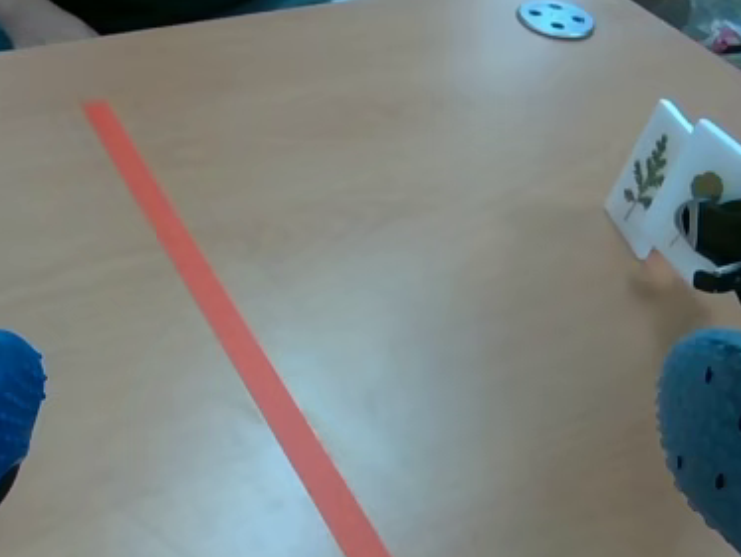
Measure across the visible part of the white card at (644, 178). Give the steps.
True span ≈ 9.2 cm
Edges: (625, 236), (671, 101)
Span in the image = √((671 − 625)² + (236 − 101)²) = 143 px
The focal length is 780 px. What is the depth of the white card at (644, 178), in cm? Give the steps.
Distance = focal length × true span ÷ span in the image = 780 × 9.2 ÷ 143 = 50.2 cm
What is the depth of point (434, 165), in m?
0.558
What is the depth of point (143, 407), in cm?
40.4
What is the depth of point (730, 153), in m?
0.439
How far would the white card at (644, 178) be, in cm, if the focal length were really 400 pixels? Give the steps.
Distance = focal length × true span ÷ span in the image = 400 × 9.2 ÷ 143 = 25.7 cm
